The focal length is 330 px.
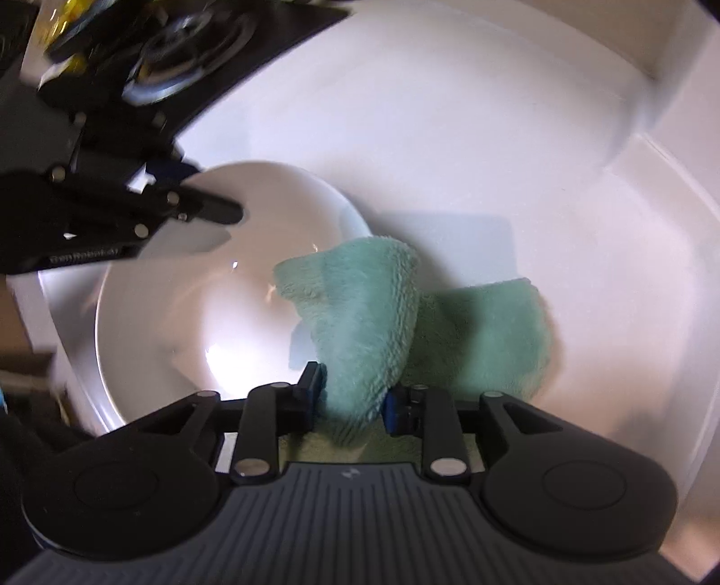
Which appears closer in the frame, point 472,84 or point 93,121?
point 93,121

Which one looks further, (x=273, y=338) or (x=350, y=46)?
(x=350, y=46)

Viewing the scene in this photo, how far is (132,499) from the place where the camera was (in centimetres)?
3.9

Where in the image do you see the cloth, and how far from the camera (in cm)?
(360, 324), 11.5 cm

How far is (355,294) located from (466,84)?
9.97 inches

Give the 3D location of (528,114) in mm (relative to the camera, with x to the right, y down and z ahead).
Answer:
(157, -158, 232)

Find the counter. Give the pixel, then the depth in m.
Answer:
(495, 135), 0.228 m

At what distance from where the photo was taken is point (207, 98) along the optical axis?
0.279 m

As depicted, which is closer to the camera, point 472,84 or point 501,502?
point 501,502

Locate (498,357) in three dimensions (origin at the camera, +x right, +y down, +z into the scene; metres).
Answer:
(0.081, 0.035, 0.168)

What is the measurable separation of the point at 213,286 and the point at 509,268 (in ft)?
0.600

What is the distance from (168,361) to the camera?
0.562 feet

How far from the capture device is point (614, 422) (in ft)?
0.509

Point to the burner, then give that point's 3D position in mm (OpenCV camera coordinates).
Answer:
(189, 54), at (-196, -293, 297)

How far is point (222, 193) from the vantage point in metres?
0.167

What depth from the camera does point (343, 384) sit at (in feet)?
0.352

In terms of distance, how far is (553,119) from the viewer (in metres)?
0.228

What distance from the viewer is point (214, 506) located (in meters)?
0.043

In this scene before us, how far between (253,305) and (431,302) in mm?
103

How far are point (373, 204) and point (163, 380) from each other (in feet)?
0.570
